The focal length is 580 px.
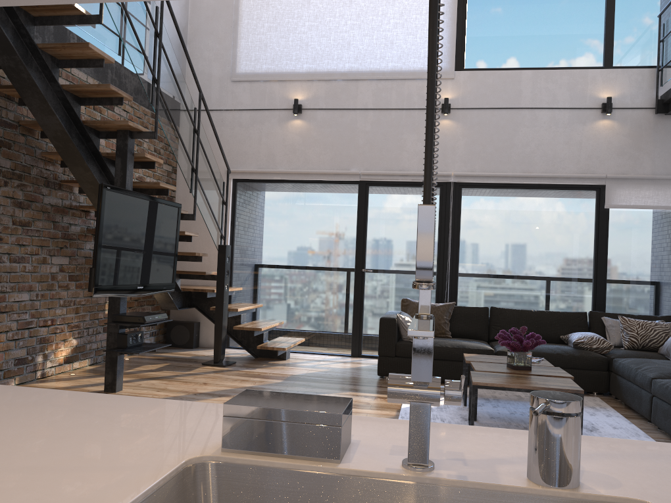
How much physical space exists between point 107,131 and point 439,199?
3.65 metres

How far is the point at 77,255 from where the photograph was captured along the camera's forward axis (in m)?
5.22

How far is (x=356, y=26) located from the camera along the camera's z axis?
6806 millimetres

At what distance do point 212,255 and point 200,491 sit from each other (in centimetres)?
623

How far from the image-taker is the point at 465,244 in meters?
6.60

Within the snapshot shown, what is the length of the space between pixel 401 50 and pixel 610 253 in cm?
325

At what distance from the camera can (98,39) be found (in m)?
5.59

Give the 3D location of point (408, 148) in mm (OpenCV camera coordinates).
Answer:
(828, -1169, 6664)

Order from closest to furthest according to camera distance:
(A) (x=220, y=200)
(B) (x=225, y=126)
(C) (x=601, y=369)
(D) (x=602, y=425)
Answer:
(D) (x=602, y=425), (C) (x=601, y=369), (A) (x=220, y=200), (B) (x=225, y=126)

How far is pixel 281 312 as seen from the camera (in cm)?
692

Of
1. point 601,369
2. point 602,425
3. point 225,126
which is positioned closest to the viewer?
point 602,425

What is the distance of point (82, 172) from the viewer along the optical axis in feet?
14.7

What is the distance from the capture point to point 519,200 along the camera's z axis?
21.4 ft

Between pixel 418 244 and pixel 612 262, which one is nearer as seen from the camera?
pixel 418 244

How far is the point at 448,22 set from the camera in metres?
6.63

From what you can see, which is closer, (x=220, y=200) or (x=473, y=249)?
(x=220, y=200)

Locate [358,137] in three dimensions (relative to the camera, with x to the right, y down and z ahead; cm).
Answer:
(27, -132, 677)

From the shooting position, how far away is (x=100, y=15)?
3.71 m

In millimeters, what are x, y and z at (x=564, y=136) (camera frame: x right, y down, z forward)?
(2501, -1255, 6383)

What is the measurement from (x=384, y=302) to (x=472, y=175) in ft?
5.72

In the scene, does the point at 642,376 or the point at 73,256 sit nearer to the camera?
the point at 642,376

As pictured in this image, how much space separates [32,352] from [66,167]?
154 centimetres

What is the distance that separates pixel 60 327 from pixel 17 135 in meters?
1.64
